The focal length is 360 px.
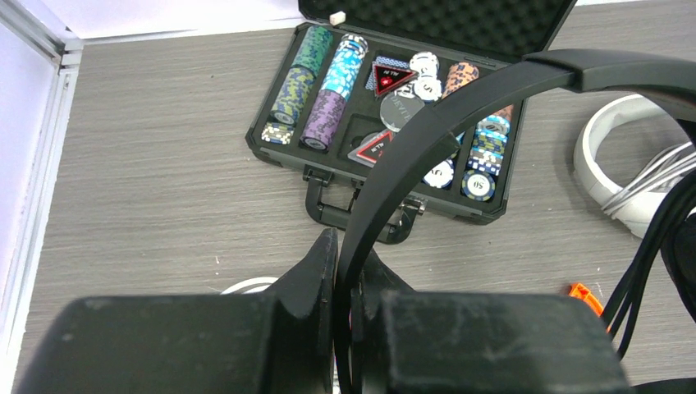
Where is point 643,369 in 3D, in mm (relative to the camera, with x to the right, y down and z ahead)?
(338, 195, 402)

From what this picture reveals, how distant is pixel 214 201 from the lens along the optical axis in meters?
0.486

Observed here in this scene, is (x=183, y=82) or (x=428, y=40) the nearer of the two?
(x=428, y=40)

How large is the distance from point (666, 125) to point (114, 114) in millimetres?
805

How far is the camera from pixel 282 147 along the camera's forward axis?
17.66 inches

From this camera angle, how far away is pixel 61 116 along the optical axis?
0.543 meters

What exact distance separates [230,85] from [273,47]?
0.094m

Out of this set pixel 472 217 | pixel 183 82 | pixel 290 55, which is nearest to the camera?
pixel 472 217

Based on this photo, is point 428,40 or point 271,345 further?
point 428,40

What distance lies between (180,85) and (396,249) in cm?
41.1

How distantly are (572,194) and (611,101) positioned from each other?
163 mm

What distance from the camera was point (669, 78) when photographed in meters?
0.078

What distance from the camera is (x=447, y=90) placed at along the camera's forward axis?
454mm

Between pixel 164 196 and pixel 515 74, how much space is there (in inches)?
19.84

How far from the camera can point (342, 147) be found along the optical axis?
455 mm

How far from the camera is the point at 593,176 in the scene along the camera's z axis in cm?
42.6

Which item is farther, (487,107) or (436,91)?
(436,91)

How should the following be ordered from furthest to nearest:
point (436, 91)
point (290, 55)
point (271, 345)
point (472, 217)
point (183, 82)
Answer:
point (183, 82)
point (290, 55)
point (436, 91)
point (472, 217)
point (271, 345)

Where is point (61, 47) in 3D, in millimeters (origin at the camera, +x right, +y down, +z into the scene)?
(-486, -259, 597)

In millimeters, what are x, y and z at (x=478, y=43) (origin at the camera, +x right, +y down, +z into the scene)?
(174, -208, 468)

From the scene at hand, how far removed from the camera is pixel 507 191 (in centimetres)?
42.0

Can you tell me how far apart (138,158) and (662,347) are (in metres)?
0.717

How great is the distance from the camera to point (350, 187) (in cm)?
47.0
